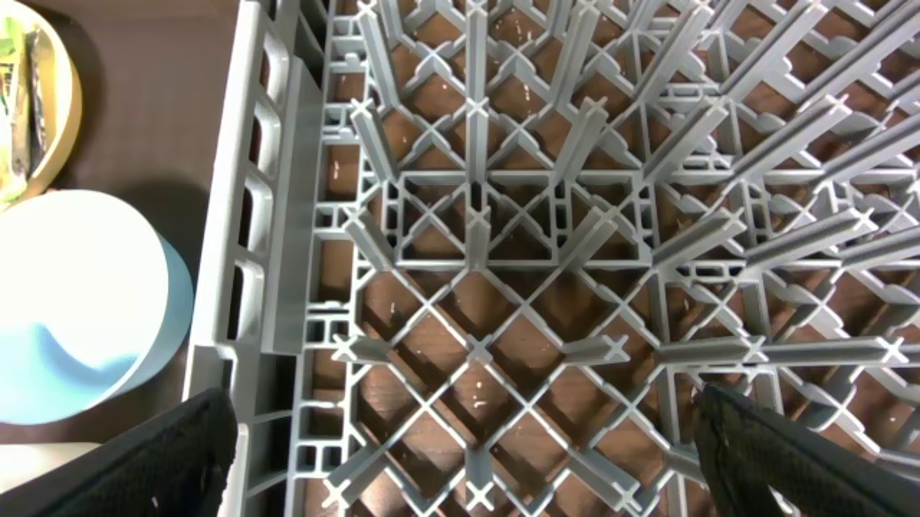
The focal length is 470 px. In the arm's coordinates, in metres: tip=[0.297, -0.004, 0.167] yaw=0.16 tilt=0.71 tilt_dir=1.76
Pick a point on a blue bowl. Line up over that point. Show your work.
Blue bowl: pixel (72, 310)
Spot straight below the gripper: (466, 404)
Error right in the picture ≈ -0.236 m
Error up in the picture ≈ 0.051 m
Picture right, in the arm's axes = (cos(yaw), sin(yaw)) = (cos(0.16), sin(0.16)) = (0.987, 0.159)
Picture up, in the arm's axes = (-sin(yaw), cos(yaw)) = (-0.159, 0.987)
Move = error right × picture right + error up × picture up = -0.236 × (0.987, 0.159) + 0.051 × (-0.159, 0.987) = (-0.241, 0.013) m
Goal = tip + move = (0.297, -0.004) + (-0.241, 0.013) = (0.056, 0.009) m
Distance to move = √((-0.241)² + 0.013²) = 0.241 m
Lined up already (within 0.02 m)? 0.241 ≥ 0.02, so no
